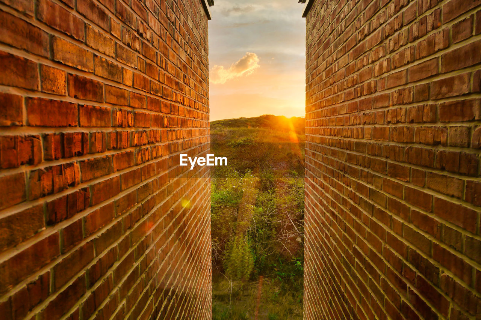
Between the spot at (8, 32) and the spot at (437, 19), the greater distance from the camera belongs to the spot at (437, 19).
Relative to the camera, the brick near (53, 179) sits at a depth of 90.9 centimetres.
The depth of the spot at (458, 273) is 100.5 centimetres.
